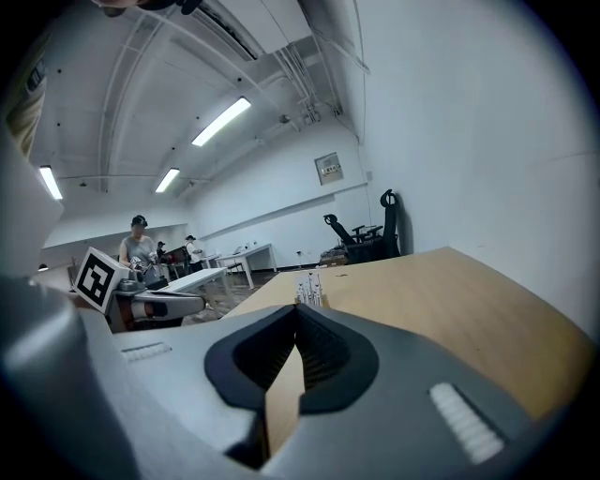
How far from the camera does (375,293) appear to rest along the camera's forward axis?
0.416m

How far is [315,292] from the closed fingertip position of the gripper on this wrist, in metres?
0.332

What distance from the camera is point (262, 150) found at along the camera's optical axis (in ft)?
9.098

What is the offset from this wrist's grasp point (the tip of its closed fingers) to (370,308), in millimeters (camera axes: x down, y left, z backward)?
(161, -217, -249)

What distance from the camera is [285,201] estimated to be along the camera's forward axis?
285.0 cm

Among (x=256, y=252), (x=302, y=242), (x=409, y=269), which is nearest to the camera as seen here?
(x=409, y=269)

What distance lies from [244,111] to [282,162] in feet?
3.940

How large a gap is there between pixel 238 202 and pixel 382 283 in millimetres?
3469

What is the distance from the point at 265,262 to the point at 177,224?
127.81 inches

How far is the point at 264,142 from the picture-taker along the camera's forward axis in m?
2.551

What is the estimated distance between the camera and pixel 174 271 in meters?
4.267

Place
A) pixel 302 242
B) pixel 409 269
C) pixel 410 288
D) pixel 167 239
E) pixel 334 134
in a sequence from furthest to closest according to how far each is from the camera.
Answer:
pixel 167 239, pixel 302 242, pixel 334 134, pixel 409 269, pixel 410 288

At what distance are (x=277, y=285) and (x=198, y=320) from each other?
207.7 cm

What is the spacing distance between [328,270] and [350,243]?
1199mm

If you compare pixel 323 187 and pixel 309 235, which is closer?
pixel 323 187

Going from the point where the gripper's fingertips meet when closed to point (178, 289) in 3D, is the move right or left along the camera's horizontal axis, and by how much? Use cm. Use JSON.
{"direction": "left", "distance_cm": 105.9}

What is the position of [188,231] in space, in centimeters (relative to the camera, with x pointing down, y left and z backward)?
(-14.2, 389.2, -432.2)

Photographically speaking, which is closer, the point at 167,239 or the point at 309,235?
the point at 309,235

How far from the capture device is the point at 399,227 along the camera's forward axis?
1.304 m

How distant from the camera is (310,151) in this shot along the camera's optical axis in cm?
244.5

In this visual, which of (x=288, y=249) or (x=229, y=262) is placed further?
(x=229, y=262)

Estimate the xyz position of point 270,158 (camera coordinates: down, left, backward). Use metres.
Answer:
(-1.615, 0.582, -2.758)

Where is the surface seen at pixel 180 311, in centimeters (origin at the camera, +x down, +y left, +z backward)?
(9.6, 14.6, -13.3)

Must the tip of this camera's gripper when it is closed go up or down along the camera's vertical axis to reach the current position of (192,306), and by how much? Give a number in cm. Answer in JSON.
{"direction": "down", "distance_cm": 4.0}

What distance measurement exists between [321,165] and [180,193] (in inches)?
165.68

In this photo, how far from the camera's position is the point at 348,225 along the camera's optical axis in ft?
8.133

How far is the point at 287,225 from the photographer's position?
3019 mm
